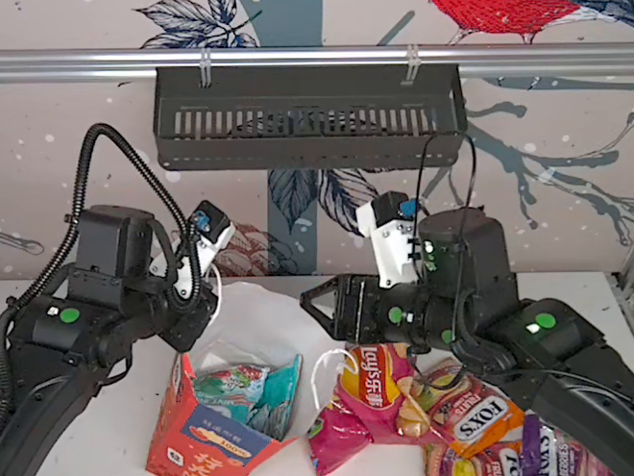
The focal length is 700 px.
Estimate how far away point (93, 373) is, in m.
0.560
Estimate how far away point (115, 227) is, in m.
0.584
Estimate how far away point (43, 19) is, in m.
0.917
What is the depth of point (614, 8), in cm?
92.0
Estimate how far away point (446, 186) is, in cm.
114.1
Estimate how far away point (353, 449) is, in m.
0.982
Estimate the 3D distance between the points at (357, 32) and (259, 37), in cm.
13.3
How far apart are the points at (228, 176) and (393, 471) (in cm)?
53.0
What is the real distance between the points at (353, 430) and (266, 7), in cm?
57.9
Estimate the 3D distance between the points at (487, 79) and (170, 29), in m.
0.453
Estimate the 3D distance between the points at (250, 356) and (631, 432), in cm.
60.9
